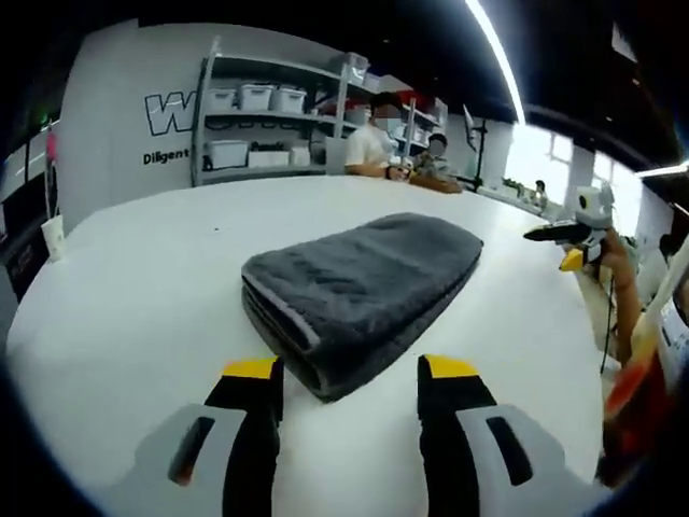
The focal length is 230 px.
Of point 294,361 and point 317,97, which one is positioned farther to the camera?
point 317,97

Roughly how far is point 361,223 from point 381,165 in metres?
1.08

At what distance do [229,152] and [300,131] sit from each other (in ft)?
3.88

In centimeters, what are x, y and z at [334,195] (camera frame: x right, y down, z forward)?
(-4.6, -19.8, 69.6)

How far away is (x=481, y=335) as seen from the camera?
18.7 cm

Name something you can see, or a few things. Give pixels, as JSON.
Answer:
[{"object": "white table", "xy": [130, 291]}]

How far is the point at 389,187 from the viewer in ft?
3.36

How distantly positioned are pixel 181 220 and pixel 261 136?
2462mm

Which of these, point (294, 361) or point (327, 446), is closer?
point (327, 446)

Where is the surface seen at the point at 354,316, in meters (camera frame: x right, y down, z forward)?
(0.004, 0.038, 0.147)

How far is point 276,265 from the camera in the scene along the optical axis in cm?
20.4

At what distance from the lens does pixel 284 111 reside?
182.5 centimetres

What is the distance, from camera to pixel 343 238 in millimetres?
285

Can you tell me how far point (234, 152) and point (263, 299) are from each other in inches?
89.22

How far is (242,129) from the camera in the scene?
211.8cm

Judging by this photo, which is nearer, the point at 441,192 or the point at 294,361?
the point at 294,361

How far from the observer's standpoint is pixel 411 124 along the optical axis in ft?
10.52

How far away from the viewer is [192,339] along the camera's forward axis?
0.480 feet
